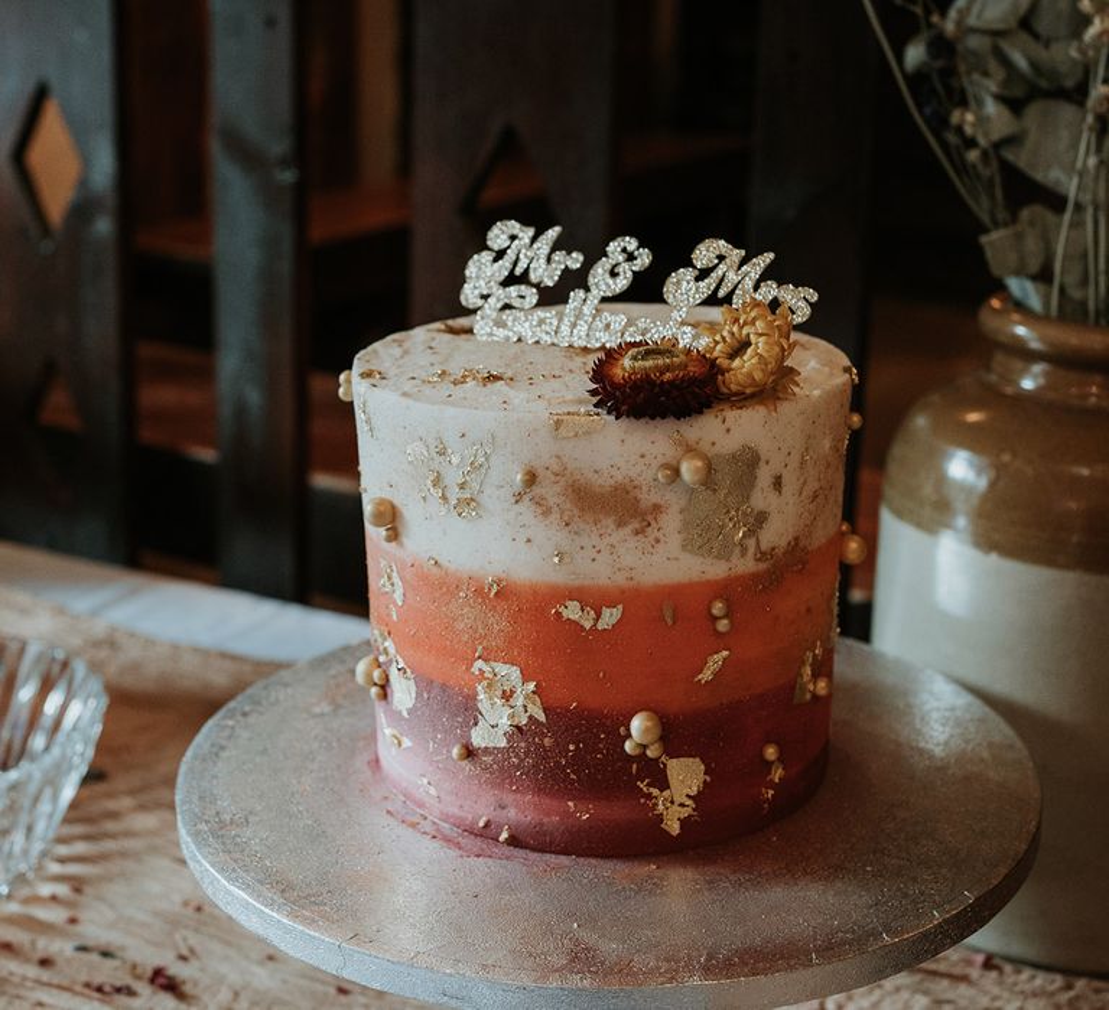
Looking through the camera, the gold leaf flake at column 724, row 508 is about 0.805 m away.
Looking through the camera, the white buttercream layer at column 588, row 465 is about 0.790 m away.
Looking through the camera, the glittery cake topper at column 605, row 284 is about 0.857 m away.
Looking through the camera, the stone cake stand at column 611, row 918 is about 0.792 m away.
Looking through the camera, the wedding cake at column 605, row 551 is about 0.801 m away.
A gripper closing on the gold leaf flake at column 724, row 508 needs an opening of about 0.027 m.
